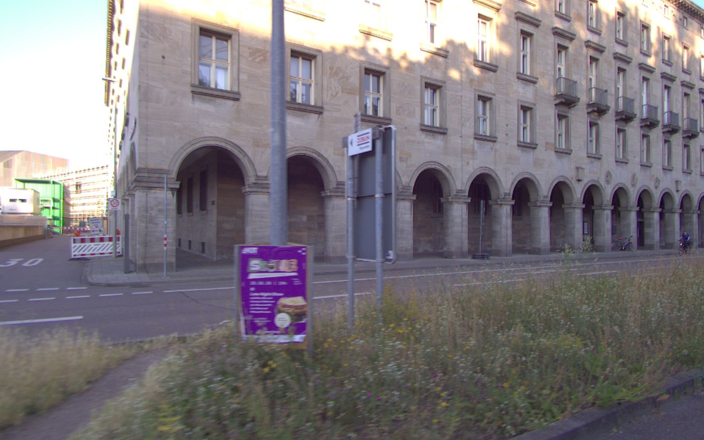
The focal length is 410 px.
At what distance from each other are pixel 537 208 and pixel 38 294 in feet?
81.3

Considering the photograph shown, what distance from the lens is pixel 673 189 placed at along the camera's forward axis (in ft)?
116

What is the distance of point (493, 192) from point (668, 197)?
21.8 m

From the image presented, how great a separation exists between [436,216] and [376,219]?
70.3 ft

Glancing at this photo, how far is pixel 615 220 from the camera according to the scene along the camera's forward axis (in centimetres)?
3719

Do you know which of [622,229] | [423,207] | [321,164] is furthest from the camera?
[622,229]

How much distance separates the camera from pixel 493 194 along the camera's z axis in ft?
78.0

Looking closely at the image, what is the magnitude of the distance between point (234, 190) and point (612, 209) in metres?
33.3

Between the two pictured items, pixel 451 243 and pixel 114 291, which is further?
pixel 451 243

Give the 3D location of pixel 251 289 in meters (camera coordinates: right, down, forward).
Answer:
(-2.51, 1.66, 10.14)

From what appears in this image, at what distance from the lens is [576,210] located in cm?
2769

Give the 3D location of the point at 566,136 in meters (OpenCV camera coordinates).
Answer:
(13.95, -5.20, 26.97)

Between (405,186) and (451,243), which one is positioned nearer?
(405,186)

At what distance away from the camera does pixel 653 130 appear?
33.5m

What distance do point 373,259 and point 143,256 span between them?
38.2 feet

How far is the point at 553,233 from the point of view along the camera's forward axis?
32084 mm

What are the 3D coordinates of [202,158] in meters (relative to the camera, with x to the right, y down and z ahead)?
(-7.58, -2.97, 20.48)

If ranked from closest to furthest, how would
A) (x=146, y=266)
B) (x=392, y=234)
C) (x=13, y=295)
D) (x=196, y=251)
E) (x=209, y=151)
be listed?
(x=392, y=234) < (x=13, y=295) < (x=146, y=266) < (x=209, y=151) < (x=196, y=251)

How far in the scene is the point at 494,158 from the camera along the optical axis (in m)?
23.3

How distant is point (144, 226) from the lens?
13.7m

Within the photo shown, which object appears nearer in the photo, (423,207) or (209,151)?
(209,151)

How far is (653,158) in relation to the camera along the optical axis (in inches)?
1319

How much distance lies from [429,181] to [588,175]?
11.9m
